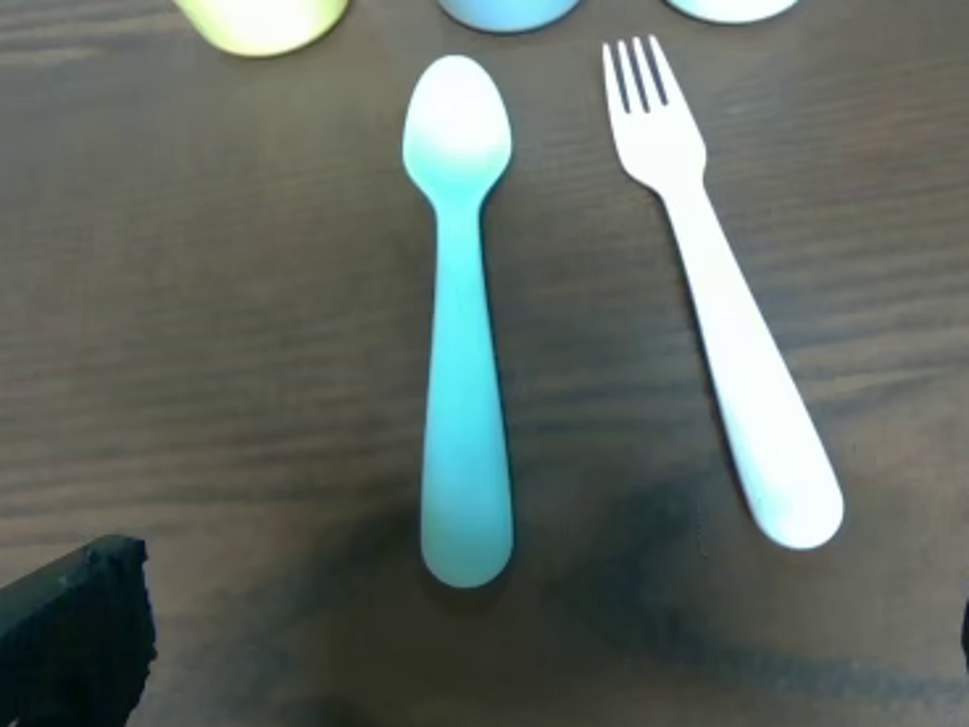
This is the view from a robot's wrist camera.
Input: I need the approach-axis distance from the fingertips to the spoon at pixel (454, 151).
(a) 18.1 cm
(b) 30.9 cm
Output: (a) 18.1 cm
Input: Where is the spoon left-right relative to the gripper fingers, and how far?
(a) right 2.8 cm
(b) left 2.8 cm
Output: (b) left 2.8 cm
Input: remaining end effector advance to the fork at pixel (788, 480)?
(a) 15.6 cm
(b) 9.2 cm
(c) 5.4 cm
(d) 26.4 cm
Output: (b) 9.2 cm
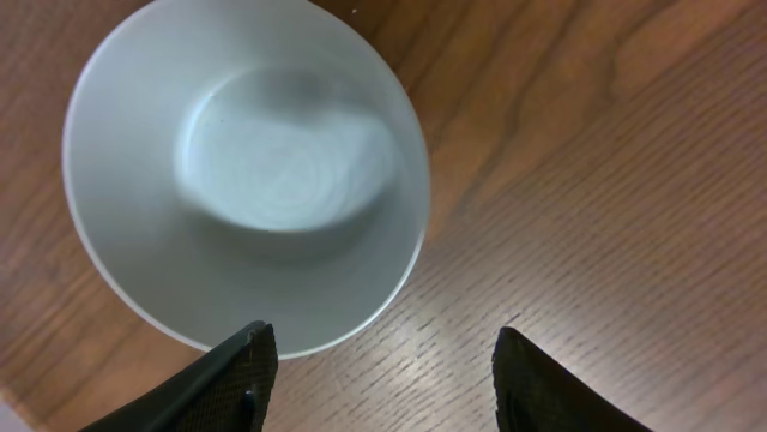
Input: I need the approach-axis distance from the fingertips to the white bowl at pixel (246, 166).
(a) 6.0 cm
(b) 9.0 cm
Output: (b) 9.0 cm
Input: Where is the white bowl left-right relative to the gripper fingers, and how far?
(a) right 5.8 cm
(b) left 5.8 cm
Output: (b) left 5.8 cm
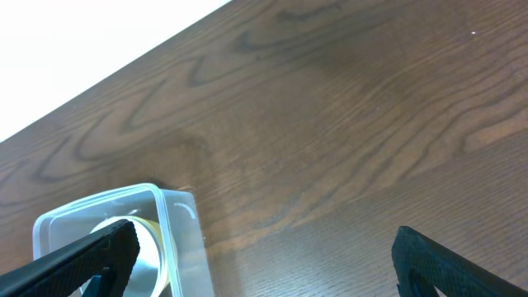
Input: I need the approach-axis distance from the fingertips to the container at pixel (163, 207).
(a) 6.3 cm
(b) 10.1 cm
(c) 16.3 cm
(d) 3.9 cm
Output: (c) 16.3 cm
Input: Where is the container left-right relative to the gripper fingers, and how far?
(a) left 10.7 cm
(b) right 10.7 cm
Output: (a) left 10.7 cm
